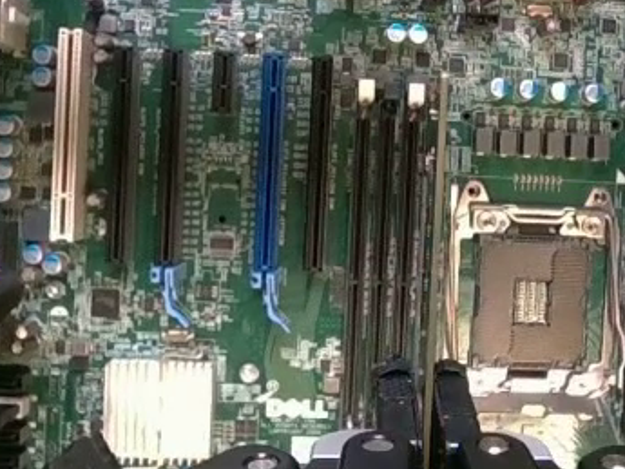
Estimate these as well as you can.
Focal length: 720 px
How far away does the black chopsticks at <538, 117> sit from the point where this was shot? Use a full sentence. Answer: The camera can't see the black chopsticks from here.
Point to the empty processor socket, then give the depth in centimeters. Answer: <537, 297>, 30.5 cm
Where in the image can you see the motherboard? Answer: <221, 107>
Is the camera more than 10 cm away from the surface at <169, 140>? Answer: yes
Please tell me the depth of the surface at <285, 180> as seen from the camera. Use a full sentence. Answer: The scene depth at the surface at <285, 180> is 30.4 cm.
